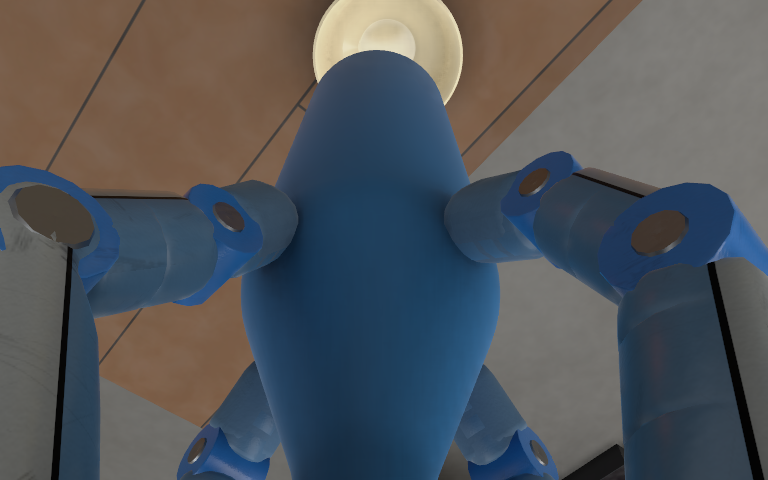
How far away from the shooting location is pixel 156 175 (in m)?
0.505

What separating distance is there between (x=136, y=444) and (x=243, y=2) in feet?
5.849

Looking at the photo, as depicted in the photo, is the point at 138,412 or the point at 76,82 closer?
the point at 76,82

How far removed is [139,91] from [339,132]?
37.7 centimetres

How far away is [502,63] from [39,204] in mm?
438

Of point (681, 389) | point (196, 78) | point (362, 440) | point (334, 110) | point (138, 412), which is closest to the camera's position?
point (681, 389)

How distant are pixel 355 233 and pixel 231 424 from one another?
59mm

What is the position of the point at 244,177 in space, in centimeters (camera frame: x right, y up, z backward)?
(-12.8, 5.7, -50.6)

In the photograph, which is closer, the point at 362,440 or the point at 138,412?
the point at 362,440

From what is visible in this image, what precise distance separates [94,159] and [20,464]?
515mm

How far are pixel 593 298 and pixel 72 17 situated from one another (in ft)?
4.628

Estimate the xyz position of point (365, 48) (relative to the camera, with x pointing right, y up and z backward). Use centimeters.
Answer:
(-1.5, 15.3, -44.3)

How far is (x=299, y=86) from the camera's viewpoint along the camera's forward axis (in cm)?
46.5

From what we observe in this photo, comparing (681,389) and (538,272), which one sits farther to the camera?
(538,272)

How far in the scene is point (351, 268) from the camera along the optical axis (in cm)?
10.9

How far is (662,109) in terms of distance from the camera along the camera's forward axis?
1.266 metres

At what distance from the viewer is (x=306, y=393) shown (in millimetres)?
97

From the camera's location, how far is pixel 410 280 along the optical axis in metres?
0.109

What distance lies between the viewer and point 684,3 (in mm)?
1155

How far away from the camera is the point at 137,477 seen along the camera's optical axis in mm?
1907

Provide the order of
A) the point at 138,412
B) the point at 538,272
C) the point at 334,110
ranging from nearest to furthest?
the point at 334,110
the point at 538,272
the point at 138,412

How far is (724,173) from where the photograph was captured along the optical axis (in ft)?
4.411

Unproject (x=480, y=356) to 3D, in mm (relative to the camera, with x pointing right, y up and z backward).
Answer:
(21, -25, -119)
